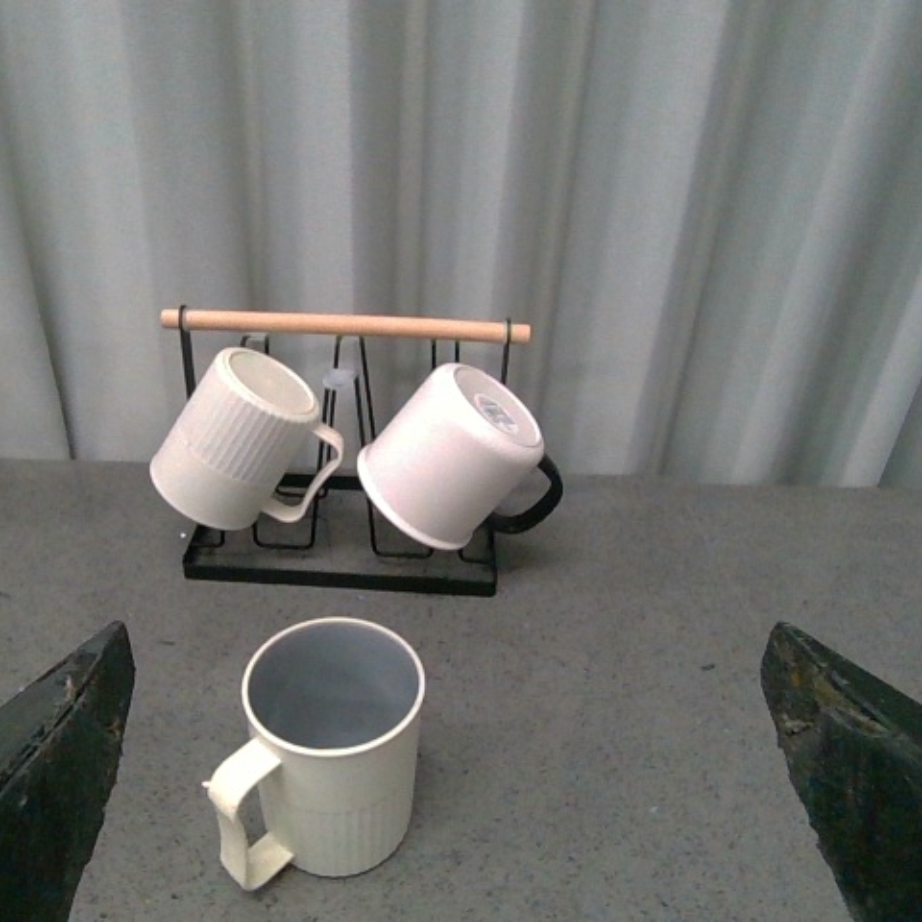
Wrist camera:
(1) For the wooden bar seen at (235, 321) to be deleted by the crop, which half of the frame should be trimmed off, left or right?
Solution: left
(2) With the gripper at the image centre, which of its sides is less likely to bump the wooden bar, right or left?
Solution: right
(3) If a loop walks image rows from top to bottom, which of the cup or the wooden bar does it hit first?
Solution: the wooden bar
(4) If you index the photo as a matrix with rows counted from the top, does the wooden bar sit in a later row than the cup?
Solution: no
